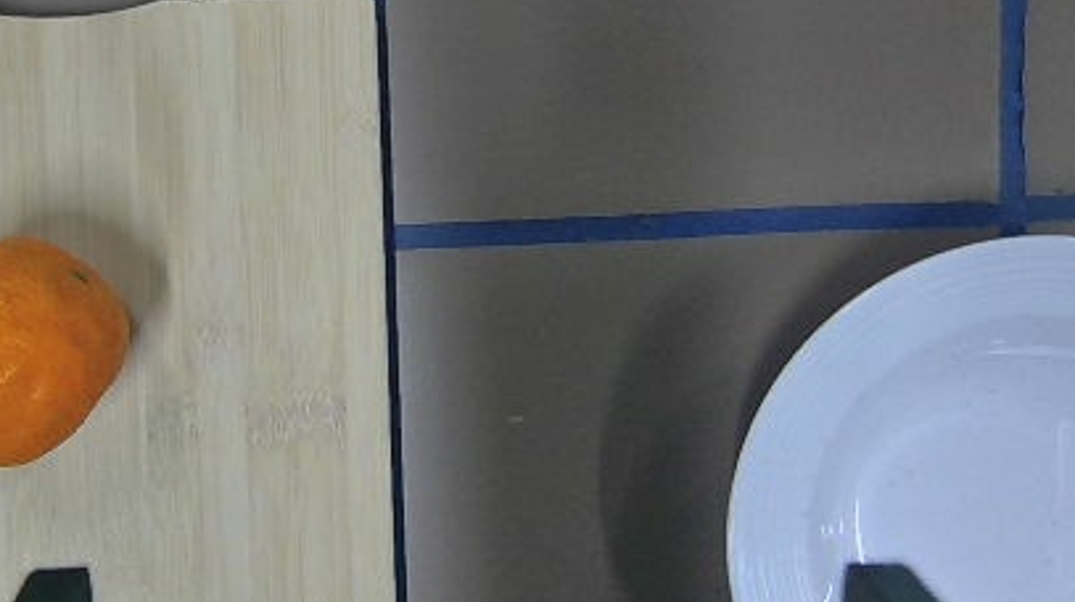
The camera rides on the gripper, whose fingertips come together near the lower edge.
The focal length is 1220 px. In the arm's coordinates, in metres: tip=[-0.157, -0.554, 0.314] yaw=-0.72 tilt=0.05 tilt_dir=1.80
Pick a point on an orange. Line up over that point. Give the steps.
Orange: at (14, 349)
Where the gripper would land: (429, 243)
Offset right in the picture ≈ -0.143 m
Offset up in the picture ≈ -0.027 m
Picture right, in the arm's axes = (cos(yaw), sin(yaw)) = (cos(-0.72), sin(-0.72)) = (0.752, -0.659)
Picture up, in the arm's axes = (-sin(yaw), cos(yaw)) = (0.659, 0.752)
Move = offset right · picture right + offset up · picture up = -0.143 · (0.752, -0.659) + (-0.027) · (0.659, 0.752) = (-0.125, 0.074) m
Target = tip + move = (-0.157, -0.554) + (-0.125, 0.074) = (-0.282, -0.480) m
Distance to move = √((-0.125)² + 0.074²) = 0.145 m
Lined up before moving (within 0.02 m)? 0.145 ≥ 0.02, so no
